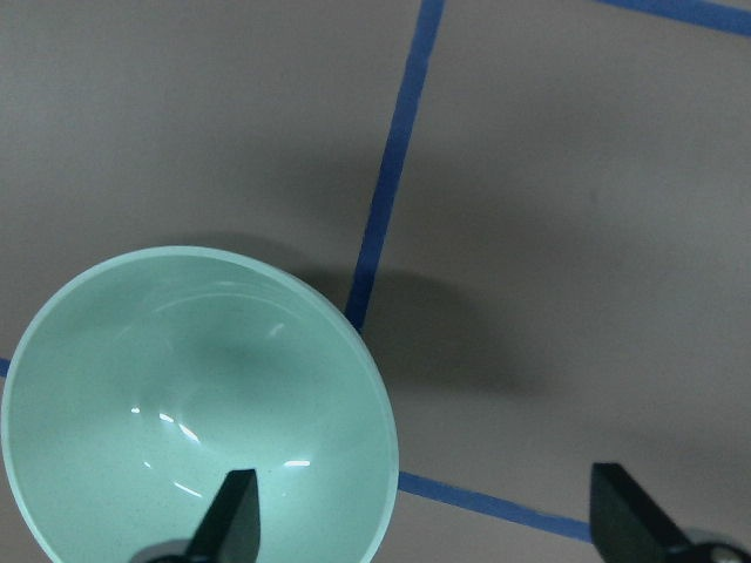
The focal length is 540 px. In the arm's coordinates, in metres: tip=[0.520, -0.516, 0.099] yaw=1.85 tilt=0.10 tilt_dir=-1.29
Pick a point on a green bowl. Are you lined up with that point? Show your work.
Green bowl: pixel (194, 411)
Where the gripper would land: (427, 383)
Error right in the image ≈ -0.109 m
Error up in the image ≈ -0.011 m
Image right, in the arm's axes = (cos(yaw), sin(yaw)) = (cos(1.85), sin(1.85)) = (-0.276, 0.961)
Image up, in the arm's axes = (-sin(yaw), cos(yaw)) = (-0.961, -0.276)
Move = error right * image right + error up * image up = -0.109 * (-0.276, 0.961) + (-0.011) * (-0.961, -0.276) = (0.041, -0.102) m
Goal = tip + move = (0.520, -0.516) + (0.041, -0.102) = (0.561, -0.618) m
Distance to move = sqrt(0.041^2 + (-0.102)^2) = 0.110 m
Lined up (within 0.02 m)? 0.110 >= 0.02, so no
